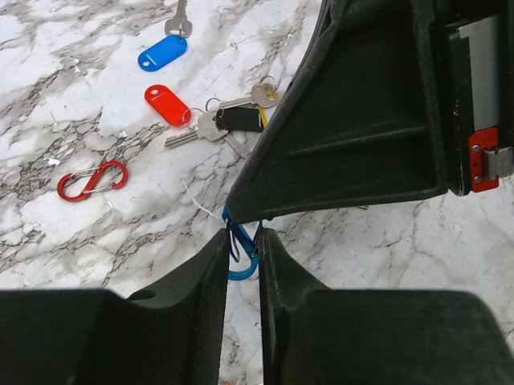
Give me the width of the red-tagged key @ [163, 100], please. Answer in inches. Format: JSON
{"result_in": 0.9}
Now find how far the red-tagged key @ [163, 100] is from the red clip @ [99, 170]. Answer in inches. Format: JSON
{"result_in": 3.1}
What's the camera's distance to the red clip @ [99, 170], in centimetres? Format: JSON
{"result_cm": 23.8}
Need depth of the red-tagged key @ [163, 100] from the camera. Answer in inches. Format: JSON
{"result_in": 10.4}
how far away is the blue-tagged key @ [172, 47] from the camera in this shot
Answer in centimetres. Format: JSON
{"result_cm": 28.3}
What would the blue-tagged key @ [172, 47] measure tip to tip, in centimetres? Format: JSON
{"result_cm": 4.8}
